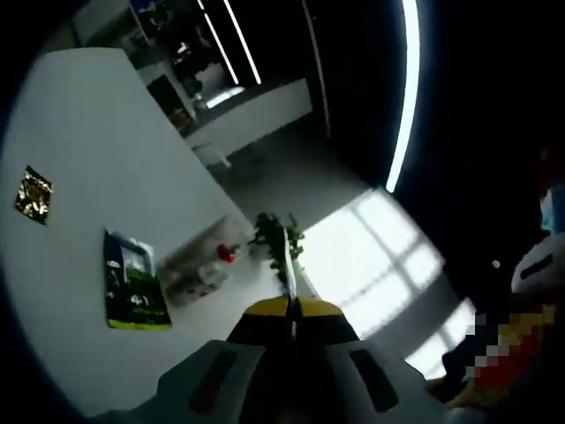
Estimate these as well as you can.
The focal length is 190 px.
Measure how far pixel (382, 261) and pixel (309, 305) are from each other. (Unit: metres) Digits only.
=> 2.66
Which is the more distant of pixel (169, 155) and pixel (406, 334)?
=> pixel (406, 334)
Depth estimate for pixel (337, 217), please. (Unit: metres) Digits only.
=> 2.77
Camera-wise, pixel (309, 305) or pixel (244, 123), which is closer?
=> pixel (309, 305)
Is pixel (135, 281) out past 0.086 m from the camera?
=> yes
